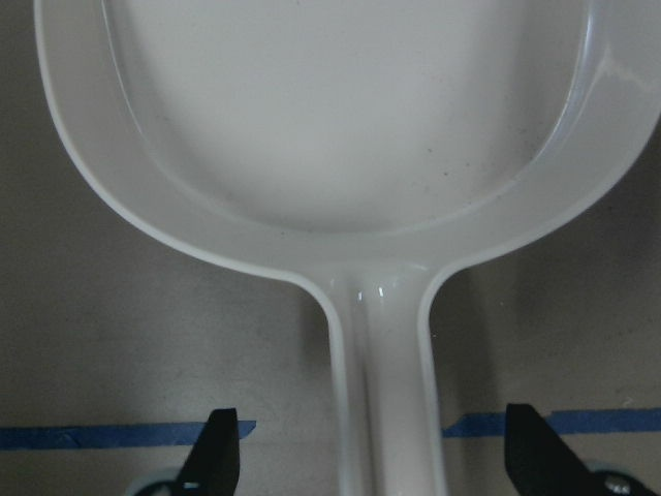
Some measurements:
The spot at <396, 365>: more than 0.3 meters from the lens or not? no
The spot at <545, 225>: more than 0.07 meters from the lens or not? yes
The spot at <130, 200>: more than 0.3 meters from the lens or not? no
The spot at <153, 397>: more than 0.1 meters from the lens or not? yes
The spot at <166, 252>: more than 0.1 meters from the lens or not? yes
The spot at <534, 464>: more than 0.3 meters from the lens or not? no
